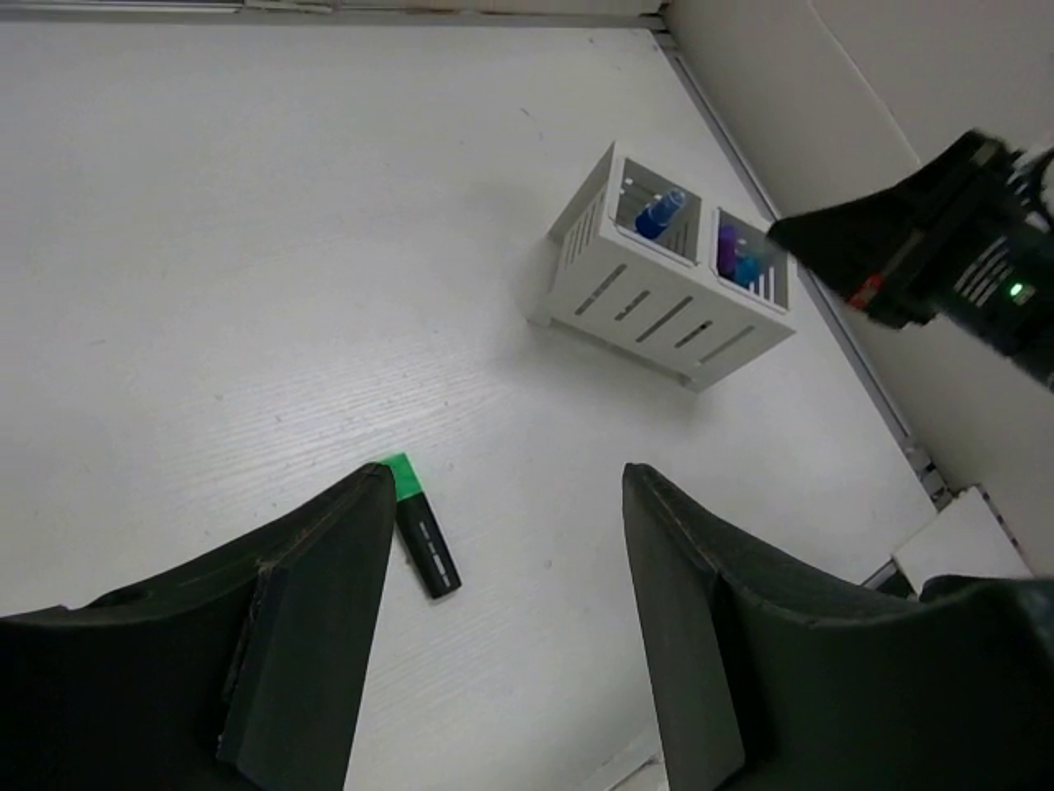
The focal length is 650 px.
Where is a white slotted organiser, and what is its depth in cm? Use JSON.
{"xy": [656, 300], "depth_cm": 52.1}
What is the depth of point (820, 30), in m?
0.726
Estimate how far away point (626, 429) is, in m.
0.576
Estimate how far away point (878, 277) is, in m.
0.335
